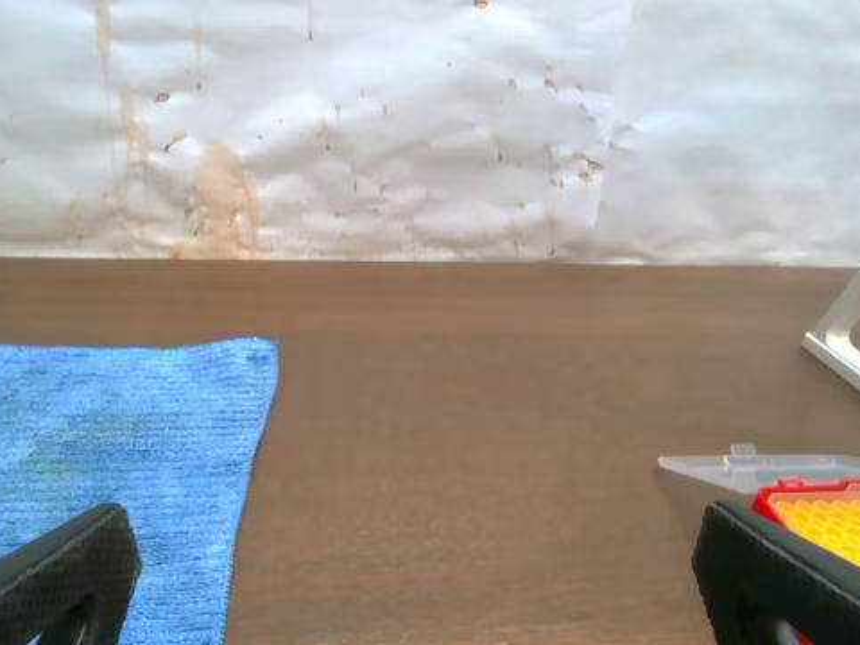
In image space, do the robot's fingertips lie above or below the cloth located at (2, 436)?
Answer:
below
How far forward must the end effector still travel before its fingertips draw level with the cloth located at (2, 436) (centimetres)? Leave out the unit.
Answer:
19.3
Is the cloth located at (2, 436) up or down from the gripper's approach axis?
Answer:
down
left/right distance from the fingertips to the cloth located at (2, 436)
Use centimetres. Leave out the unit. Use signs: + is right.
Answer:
-25.3
